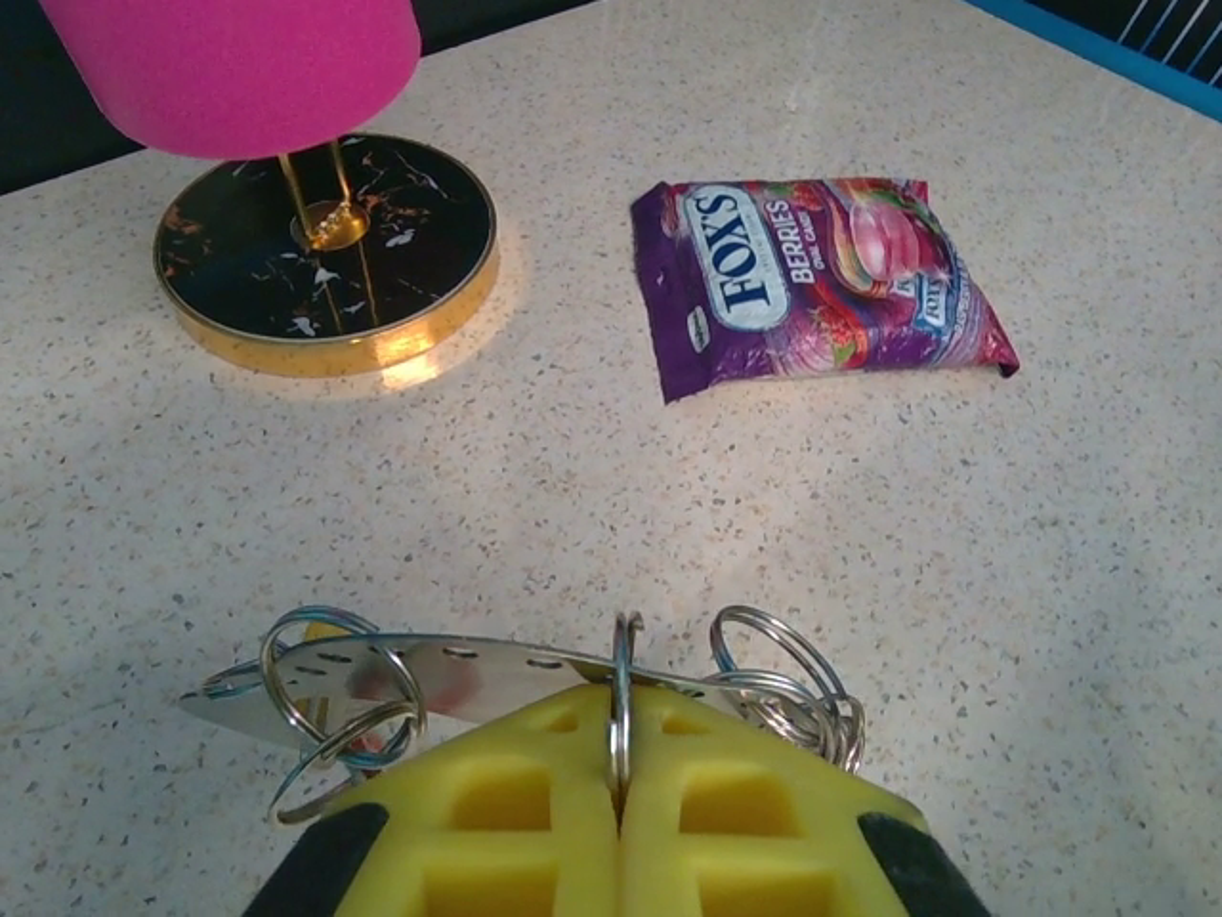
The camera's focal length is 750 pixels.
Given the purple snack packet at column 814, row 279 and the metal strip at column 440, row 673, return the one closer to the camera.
the metal strip
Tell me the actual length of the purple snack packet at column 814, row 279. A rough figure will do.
about 0.15 metres
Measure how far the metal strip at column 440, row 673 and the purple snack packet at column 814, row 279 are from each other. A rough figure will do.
about 0.28 metres
